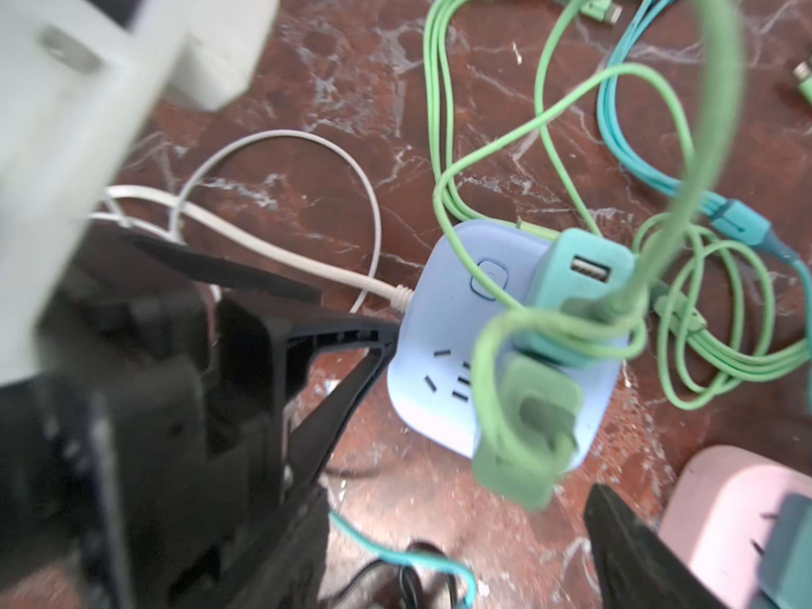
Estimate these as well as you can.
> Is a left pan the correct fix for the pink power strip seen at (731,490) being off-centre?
No.
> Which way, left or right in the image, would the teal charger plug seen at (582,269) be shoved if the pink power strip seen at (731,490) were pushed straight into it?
Left.
